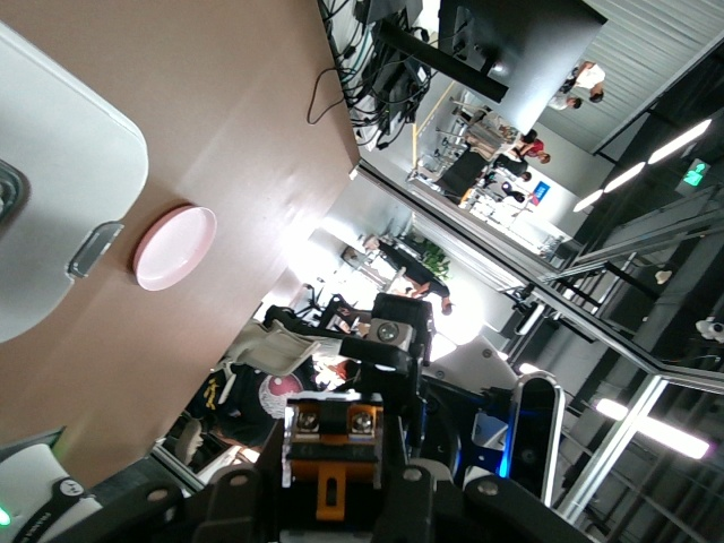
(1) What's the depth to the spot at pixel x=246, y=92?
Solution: It's about 76.1 centimetres away.
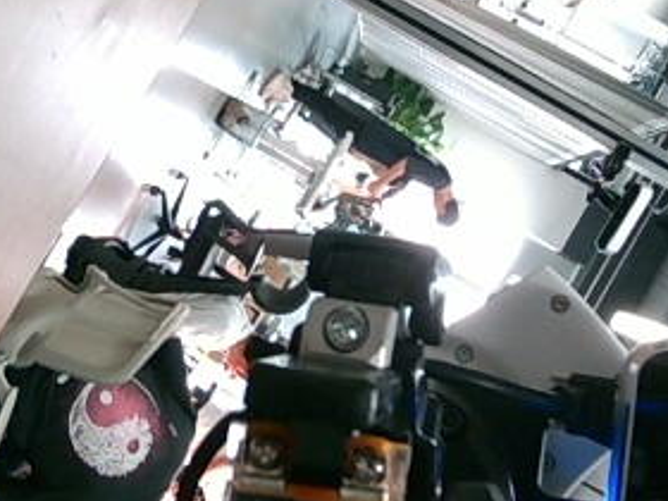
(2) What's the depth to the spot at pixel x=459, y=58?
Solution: It's about 159.0 centimetres away.
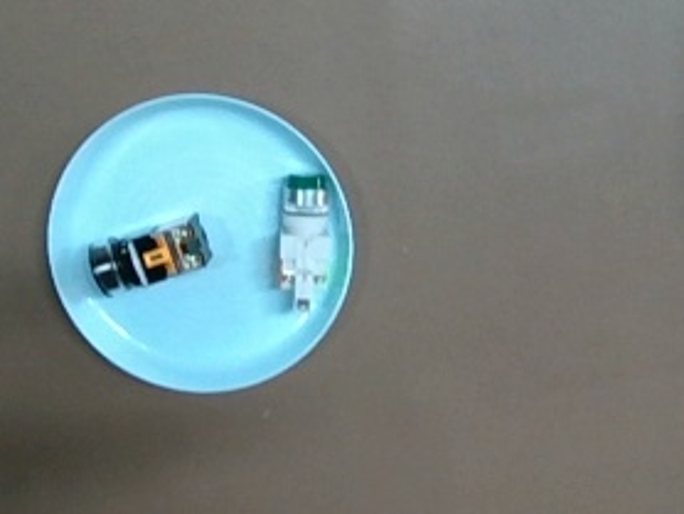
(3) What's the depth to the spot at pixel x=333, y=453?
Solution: It's about 63.2 centimetres away.
